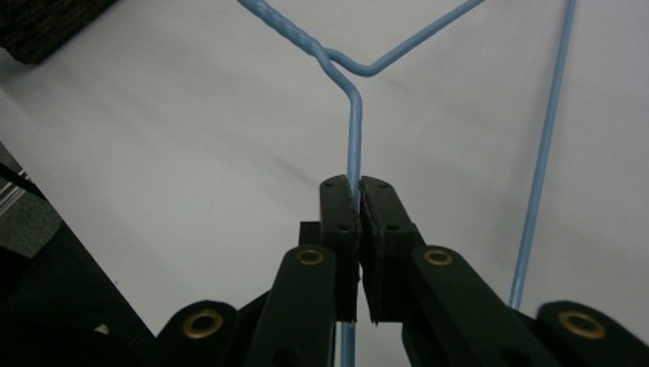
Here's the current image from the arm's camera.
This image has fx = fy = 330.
what depth is the spot at (337, 120) at
(Unit: centimetres)

20.9

Give me the depth of the spot at (418, 329). (Unit: centimetres)

6.8

What is the Euclidean distance between the spot at (337, 120) and the spot at (377, 75)? (Unit: centimetres)

4.0

How far off is the spot at (283, 77) from whoever took this picture? (Unit: centimetres)

23.2

Measure how far the spot at (291, 118) and the spot at (380, 52) are from each other. (Unit: centimetres)

7.4

Work out how far the spot at (74, 302) is from the spot at (418, 329). (Unit: centimetres)

34.6

Camera distance of the spot at (377, 75)? (Unit: centimetres)

21.5

How far does the spot at (74, 302) lie from the point of view of this shot? (Unit: centimetres)

29.9

